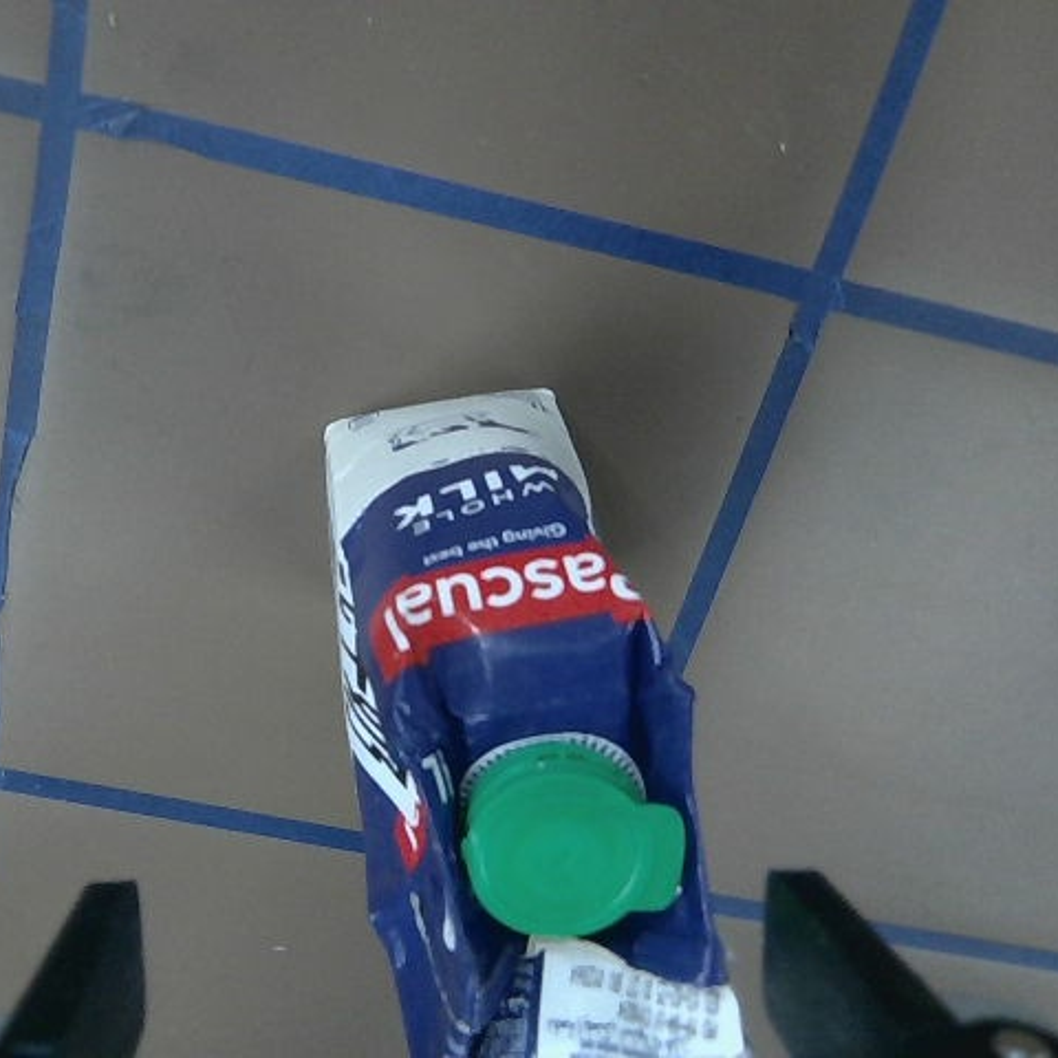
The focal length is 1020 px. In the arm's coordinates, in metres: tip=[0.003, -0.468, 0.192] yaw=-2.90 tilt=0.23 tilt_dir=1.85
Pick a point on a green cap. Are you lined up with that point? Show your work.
Green cap: at (569, 849)
Spot straight below the gripper: (444, 877)
Offset right in the picture ≈ 0.020 m
Offset up in the picture ≈ 0.006 m
Picture right, in the arm's axes = (cos(yaw), sin(yaw)) = (cos(-2.90), sin(-2.90)) = (-0.971, -0.239)
Picture up, in the arm's axes = (-sin(yaw), cos(yaw)) = (0.239, -0.971)
Move = offset right × picture right + offset up × picture up = 0.020 × (-0.971, -0.239) + 0.006 × (0.239, -0.971) = (-0.018, -0.011) m
Target = tip + move = (0.003, -0.468) + (-0.018, -0.011) = (-0.015, -0.479) m
Length of the move = √((-0.018)² + (-0.011)²) = 0.021 m
Lined up (within 0.02 m)? 0.021 ≥ 0.02, so no
